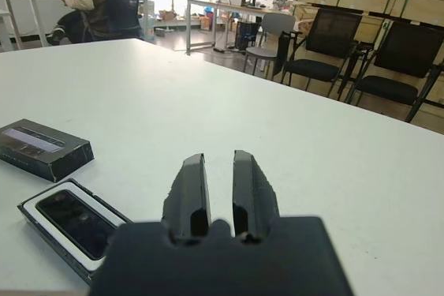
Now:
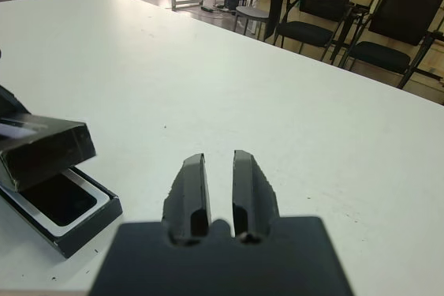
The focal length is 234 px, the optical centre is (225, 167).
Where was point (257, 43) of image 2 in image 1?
[264, 81]
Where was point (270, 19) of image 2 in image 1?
[278, 58]
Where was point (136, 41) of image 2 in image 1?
[153, 82]
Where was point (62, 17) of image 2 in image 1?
[88, 62]
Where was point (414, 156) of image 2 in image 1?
[423, 189]
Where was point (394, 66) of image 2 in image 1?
[402, 98]
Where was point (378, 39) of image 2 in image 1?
[384, 73]
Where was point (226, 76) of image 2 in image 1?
[235, 112]
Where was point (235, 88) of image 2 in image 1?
[243, 124]
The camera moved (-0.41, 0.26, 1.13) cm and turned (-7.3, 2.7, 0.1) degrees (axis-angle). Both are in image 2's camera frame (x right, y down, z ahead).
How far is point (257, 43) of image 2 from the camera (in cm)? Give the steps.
In image 1: (264, 81)
Lens distortion: small
Without the rotation = (264, 81) rotated by (7.3, -2.7, -0.1) degrees = (254, 46)
Disparity in x = 254 − 257 = -3 px, too small to triangulate
Estimated depth ≈ 60.2 cm
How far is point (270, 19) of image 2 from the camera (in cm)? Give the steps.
In image 1: (278, 58)
Lens distortion: small
Without the rotation = (278, 58) rotated by (7.3, -2.7, -0.1) degrees = (270, 20)
Disparity in y = 20 − 19 = 1 px, too small to triangulate
Estimated depth ≈ 202.6 cm
